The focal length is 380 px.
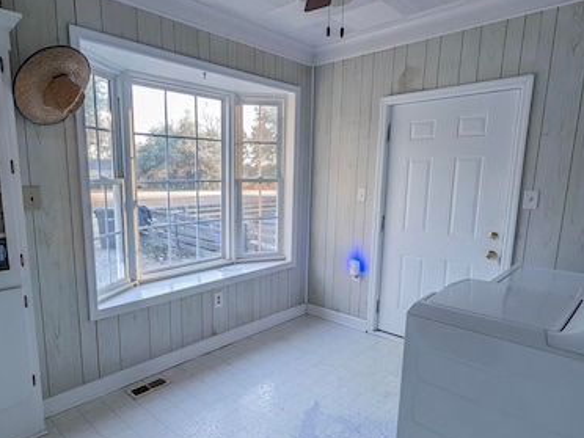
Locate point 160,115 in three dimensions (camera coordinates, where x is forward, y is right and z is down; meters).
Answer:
(2.89, -1.03, -0.79)

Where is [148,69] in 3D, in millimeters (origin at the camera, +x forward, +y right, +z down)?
(2678, -1040, -1054)

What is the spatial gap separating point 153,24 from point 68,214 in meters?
1.30

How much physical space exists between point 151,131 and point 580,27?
9.09 feet

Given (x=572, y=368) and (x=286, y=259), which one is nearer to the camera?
(x=572, y=368)

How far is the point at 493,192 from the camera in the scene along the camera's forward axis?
2.87m

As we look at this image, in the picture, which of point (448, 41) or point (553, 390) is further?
point (448, 41)

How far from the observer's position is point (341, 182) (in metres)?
3.60

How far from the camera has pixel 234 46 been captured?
117 inches

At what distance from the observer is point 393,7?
107 inches

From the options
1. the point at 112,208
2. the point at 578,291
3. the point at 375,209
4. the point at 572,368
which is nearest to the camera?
the point at 572,368

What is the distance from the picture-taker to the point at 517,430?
1.36m

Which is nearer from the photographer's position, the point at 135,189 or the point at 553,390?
the point at 553,390

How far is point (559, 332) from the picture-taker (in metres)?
1.32

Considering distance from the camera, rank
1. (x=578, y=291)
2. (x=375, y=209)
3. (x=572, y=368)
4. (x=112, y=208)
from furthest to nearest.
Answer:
1. (x=375, y=209)
2. (x=112, y=208)
3. (x=578, y=291)
4. (x=572, y=368)

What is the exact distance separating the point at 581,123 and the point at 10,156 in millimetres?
3172

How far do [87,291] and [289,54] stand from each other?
2.52 m

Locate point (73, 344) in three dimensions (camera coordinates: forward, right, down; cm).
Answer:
(211, -132, 75)

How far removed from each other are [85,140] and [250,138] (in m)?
1.65

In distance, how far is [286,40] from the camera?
10.8 feet

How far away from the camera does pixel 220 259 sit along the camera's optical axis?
137 inches

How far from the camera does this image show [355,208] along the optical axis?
351 cm

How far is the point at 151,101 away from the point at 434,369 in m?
2.53
